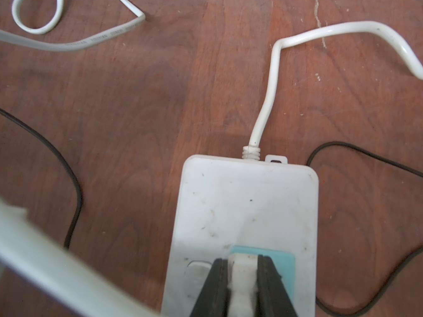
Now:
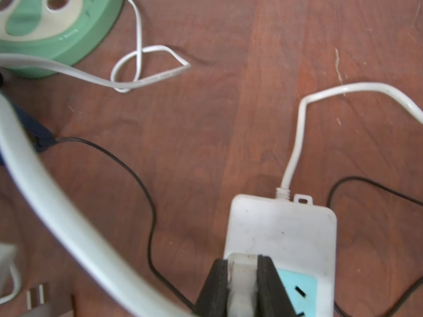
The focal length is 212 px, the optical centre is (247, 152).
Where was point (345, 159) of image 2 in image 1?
[325, 122]
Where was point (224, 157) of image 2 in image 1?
[176, 120]
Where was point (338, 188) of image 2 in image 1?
[317, 156]
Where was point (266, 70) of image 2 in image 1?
[231, 13]
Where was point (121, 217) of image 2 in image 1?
[33, 203]
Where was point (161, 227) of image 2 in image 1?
[90, 212]
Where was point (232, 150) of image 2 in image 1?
[187, 111]
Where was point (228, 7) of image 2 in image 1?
out of view
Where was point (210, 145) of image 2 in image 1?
[158, 105]
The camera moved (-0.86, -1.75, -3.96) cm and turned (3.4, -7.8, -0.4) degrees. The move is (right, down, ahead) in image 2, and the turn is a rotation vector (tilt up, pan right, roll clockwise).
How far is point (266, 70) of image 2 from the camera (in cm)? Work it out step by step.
In image 1: (231, 13)
Lens distortion: small, but non-square pixels can throw off triangulation
Depth: about 22.5 cm
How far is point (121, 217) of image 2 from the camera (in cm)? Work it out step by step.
In image 1: (33, 203)
Lens distortion: small
Corrected for the turn = (33, 203) rotated by (-3.4, 7.8, 0.4) degrees = (82, 209)
Parallax in x = 82 - 121 = -39 px
Pixels from centre = 82 - 247 = -165 px
Depth = (focal length * move right - pixels from centre * move ahead) / parallax = (212 * (-0.86) - (-165) * (-3.96)) / (-39) = (-182.32 - 653.4) / (-39) = -835.72 / (-39) = 21.4 cm
